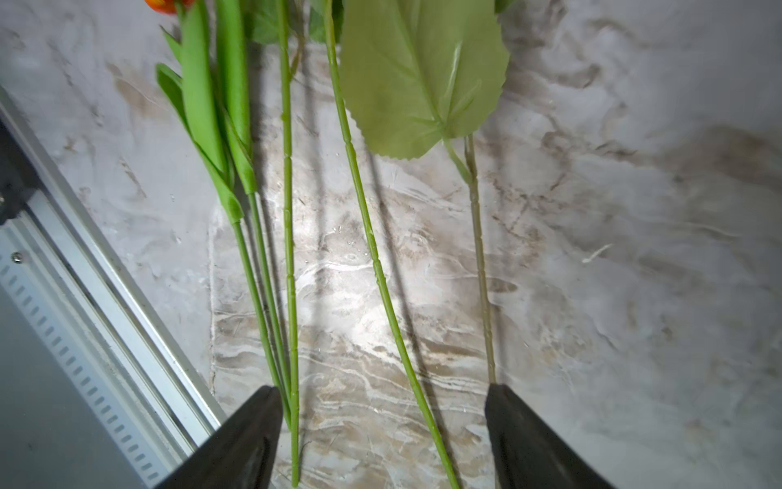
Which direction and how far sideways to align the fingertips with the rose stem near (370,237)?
10 mm to the left
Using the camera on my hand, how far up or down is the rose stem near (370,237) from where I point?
15 mm up
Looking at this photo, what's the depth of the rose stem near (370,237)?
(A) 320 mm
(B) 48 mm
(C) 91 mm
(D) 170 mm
(D) 170 mm
